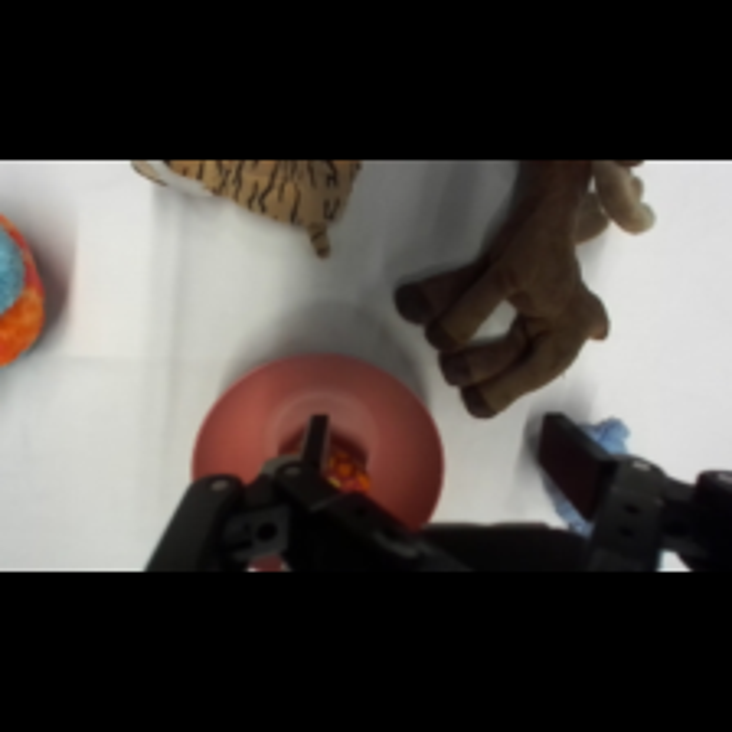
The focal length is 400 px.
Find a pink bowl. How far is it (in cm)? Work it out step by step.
Position in the image: (269, 406)
Edge pixels: (218, 406), (441, 457)
Size in the image = √((441 − 218)² + (457 − 406)²) = 229 px
Physical size ≈ 16.3 cm
Distance from the camera = focal length × physical size ÷ size in the image = 400 × 16.3 ÷ 229 = 28.5 cm
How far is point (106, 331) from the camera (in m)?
0.306
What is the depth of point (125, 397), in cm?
31.9
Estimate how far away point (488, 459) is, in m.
0.353
